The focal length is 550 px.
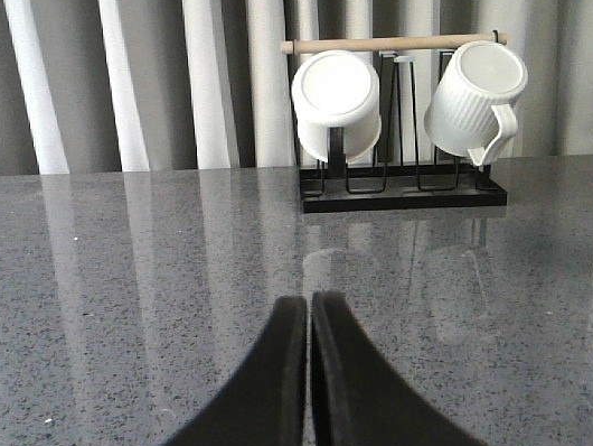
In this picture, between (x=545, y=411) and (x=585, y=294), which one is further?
(x=585, y=294)

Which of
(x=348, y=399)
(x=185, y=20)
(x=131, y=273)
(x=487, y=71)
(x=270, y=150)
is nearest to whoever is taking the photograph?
(x=348, y=399)

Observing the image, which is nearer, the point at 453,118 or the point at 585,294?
the point at 585,294

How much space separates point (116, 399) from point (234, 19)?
1.730ft

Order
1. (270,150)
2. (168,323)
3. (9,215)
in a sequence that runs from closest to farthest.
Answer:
(168,323)
(9,215)
(270,150)

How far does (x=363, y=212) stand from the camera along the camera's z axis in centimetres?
59.1

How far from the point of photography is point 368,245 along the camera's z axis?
1.673ft

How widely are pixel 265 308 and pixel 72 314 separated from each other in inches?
5.71

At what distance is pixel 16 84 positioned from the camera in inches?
30.35

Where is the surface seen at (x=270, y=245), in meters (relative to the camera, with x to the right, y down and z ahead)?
(-0.025, 0.022, 0.521)

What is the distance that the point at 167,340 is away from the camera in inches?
15.22

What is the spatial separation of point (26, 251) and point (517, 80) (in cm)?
49.5

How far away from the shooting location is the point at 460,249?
1.625 feet

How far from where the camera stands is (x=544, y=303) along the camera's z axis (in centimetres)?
40.4

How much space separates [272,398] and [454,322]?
0.33 metres

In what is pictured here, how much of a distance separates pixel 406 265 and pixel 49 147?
54.4 centimetres

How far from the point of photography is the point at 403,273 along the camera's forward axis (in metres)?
0.46

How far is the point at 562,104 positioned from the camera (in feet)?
2.54

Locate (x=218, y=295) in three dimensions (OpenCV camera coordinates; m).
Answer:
(-0.061, 0.057, 0.440)

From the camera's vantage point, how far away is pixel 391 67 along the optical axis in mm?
694

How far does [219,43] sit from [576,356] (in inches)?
21.56

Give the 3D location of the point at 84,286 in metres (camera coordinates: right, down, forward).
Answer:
(-0.174, 0.052, 0.467)

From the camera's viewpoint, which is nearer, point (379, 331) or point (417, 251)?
point (379, 331)
